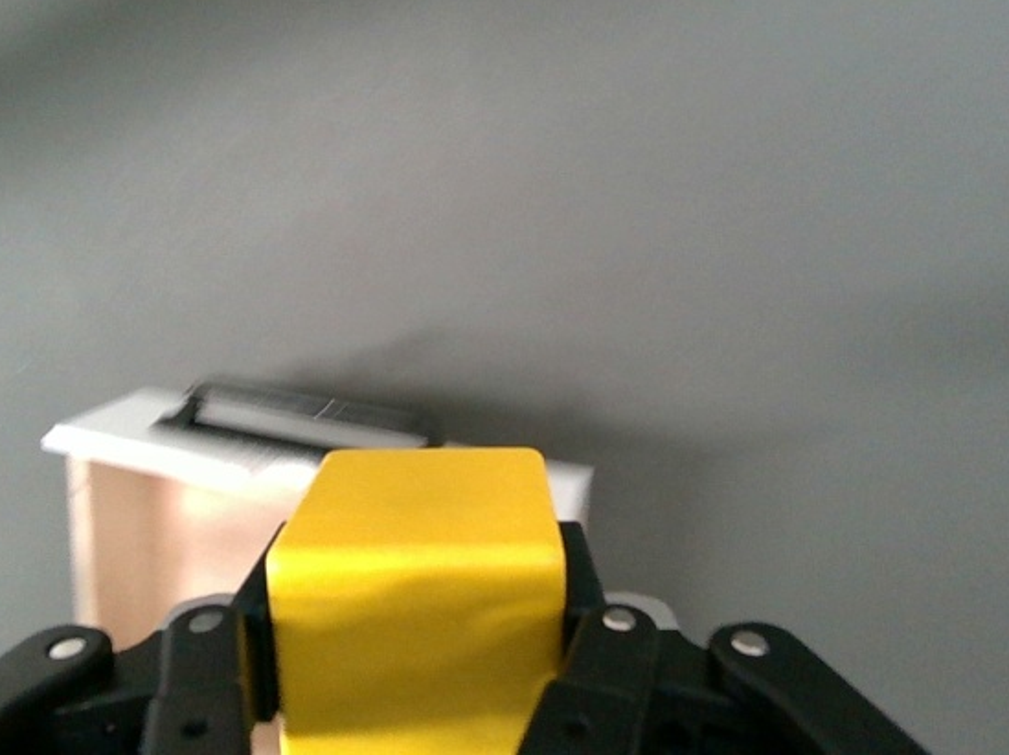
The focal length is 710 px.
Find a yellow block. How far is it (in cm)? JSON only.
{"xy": [414, 570], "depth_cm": 11.3}
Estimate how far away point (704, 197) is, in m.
0.450
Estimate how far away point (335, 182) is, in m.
0.517
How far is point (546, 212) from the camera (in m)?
0.480
